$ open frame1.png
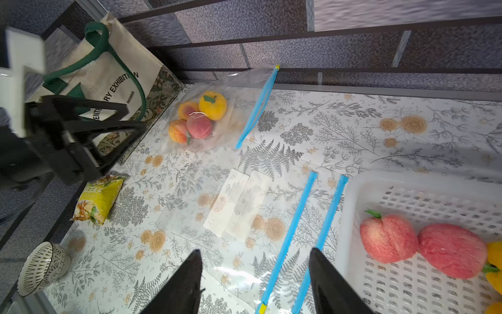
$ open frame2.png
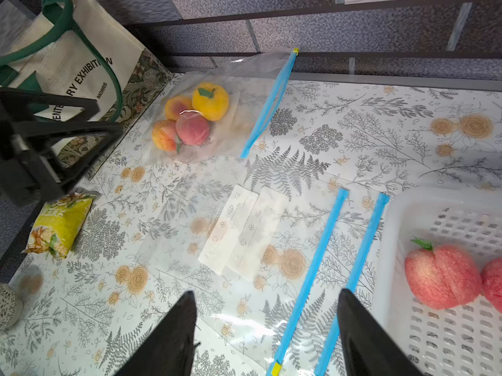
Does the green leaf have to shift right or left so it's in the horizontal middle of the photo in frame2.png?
Left
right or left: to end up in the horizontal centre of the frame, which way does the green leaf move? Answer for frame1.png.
Left
